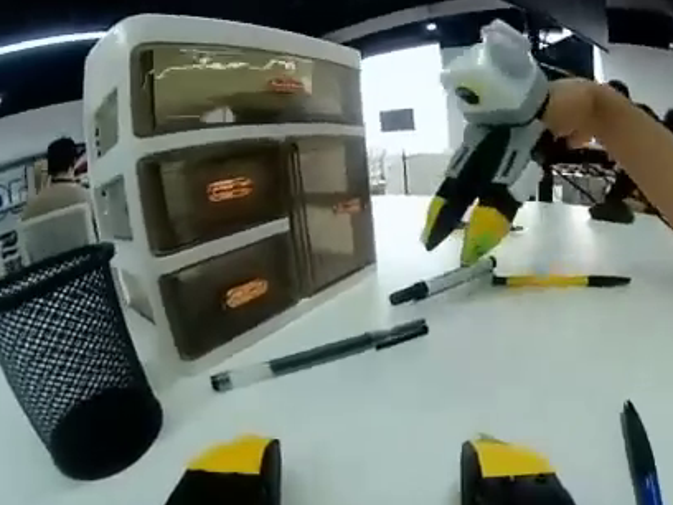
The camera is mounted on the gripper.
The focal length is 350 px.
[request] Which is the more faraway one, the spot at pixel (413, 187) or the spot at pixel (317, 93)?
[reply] The spot at pixel (413, 187) is deeper.
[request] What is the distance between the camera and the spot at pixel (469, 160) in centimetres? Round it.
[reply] The spot at pixel (469, 160) sits about 29 cm away.
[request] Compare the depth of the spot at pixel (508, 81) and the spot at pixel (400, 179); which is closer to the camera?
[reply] That would be the spot at pixel (508, 81).
